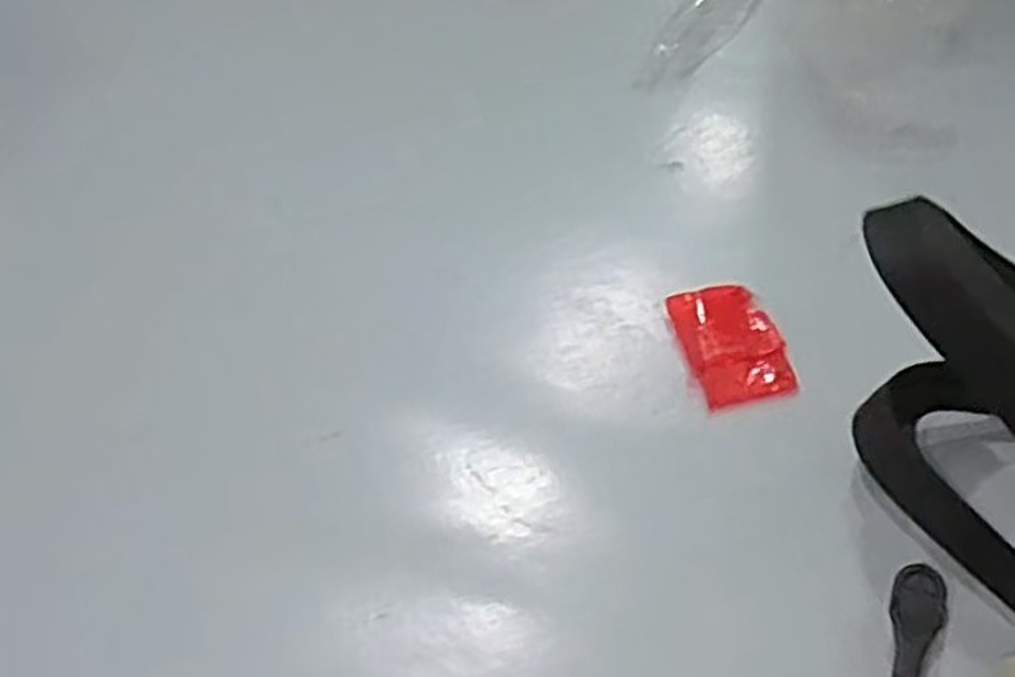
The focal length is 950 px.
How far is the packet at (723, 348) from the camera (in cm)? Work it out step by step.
Edges: (712, 285), (750, 404)
Physical size ≈ 9.4 cm
Size in the image = sqrt((750 - 712)^2 + (404 - 285)^2) = 125 px
Depth = focal length * physical size / size in the image = 950 * 9.4 / 125 = 71.4 cm
